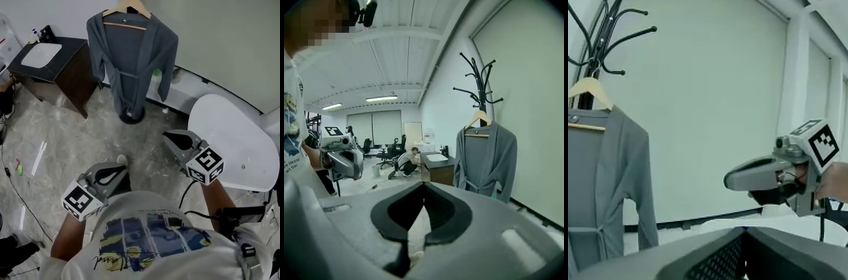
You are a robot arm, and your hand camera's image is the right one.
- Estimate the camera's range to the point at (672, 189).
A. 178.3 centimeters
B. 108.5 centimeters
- B
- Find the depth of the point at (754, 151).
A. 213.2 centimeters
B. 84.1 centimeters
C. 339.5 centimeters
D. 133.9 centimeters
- D
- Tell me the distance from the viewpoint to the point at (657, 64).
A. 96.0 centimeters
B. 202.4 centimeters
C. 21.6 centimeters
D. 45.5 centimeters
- A
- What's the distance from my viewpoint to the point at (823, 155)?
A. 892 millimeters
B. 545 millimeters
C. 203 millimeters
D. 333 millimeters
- C
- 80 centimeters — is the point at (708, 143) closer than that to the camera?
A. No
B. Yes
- A
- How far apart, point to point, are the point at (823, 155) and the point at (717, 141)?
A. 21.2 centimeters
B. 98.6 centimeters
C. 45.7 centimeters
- B
